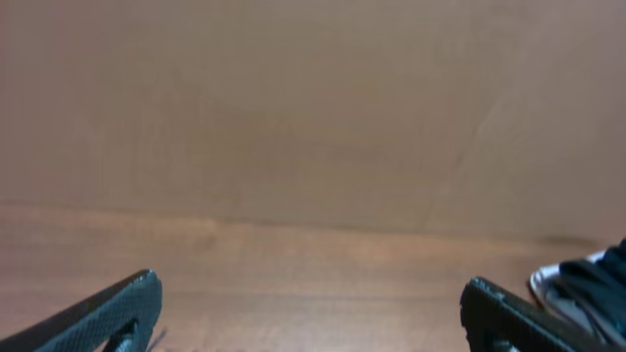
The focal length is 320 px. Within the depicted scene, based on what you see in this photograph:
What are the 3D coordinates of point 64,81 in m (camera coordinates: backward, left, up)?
(-0.426, 0.339, 0.129)

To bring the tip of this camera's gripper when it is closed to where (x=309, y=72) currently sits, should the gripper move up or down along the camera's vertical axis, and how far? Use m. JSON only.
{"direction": "up", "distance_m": 0.180}

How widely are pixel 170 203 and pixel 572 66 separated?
2.311ft

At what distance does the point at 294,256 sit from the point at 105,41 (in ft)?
1.426

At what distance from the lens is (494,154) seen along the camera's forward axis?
0.575 metres

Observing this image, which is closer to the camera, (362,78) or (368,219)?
(362,78)

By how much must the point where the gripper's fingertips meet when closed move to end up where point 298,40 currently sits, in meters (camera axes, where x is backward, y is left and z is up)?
(-0.320, 0.020, 0.212)

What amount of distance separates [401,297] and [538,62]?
1.417ft

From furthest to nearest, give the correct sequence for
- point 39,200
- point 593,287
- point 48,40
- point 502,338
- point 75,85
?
point 39,200 → point 593,287 → point 75,85 → point 48,40 → point 502,338

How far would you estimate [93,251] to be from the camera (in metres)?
0.520

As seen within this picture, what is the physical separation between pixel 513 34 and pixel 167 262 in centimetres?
63.0

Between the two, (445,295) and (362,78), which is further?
(445,295)

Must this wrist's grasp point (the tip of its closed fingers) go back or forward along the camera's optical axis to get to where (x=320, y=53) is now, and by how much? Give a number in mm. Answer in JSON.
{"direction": "forward", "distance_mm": 333}

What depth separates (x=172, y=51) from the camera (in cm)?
41.1

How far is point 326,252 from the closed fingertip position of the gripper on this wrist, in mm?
526

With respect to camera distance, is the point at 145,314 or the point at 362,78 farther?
the point at 362,78

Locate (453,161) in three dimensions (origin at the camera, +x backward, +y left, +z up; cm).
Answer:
(-57.7, -25.2, 2.7)

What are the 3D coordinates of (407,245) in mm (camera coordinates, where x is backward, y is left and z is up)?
(-659, -192, -144)

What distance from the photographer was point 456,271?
62.8cm

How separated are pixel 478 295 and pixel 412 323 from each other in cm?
49.3

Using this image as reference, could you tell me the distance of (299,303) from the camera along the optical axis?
0.511m

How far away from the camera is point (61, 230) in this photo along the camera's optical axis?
0.541m

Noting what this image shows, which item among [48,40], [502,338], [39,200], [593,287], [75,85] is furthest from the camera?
[39,200]

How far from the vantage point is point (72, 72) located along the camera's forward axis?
0.419 meters

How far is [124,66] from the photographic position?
418 mm

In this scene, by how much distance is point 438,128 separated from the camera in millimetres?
528

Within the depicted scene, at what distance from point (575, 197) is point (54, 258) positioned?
38.73 inches
